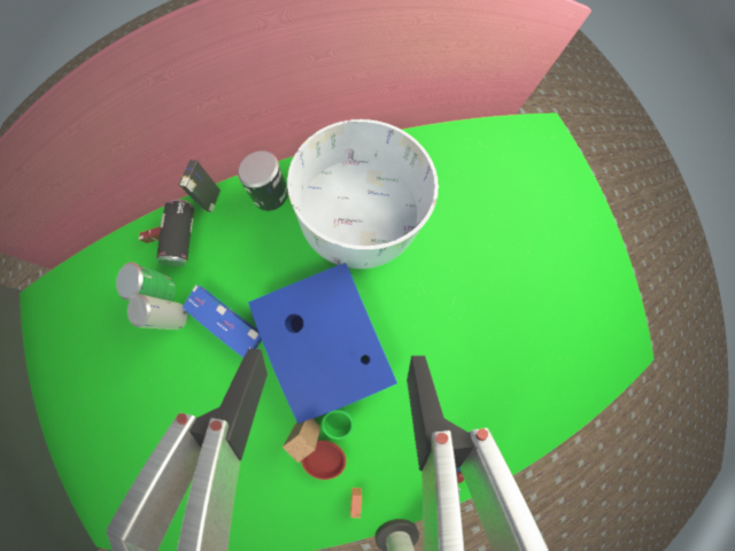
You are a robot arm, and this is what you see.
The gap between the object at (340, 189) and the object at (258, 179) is 2.7 cm.
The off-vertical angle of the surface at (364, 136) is 0°.
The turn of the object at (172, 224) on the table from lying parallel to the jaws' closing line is 87°.
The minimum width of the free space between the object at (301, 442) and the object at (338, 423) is 1.0 cm.
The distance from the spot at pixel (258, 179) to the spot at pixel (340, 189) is 17.5 cm.
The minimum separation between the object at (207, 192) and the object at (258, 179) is 7.9 cm.
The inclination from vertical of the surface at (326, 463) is 90°.
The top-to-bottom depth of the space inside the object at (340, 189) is 12.6 cm.
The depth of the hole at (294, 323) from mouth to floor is 5.6 cm.
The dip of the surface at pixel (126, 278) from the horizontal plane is 0°.
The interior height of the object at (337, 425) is 3.6 cm.
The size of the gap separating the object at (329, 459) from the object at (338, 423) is 1.9 cm.
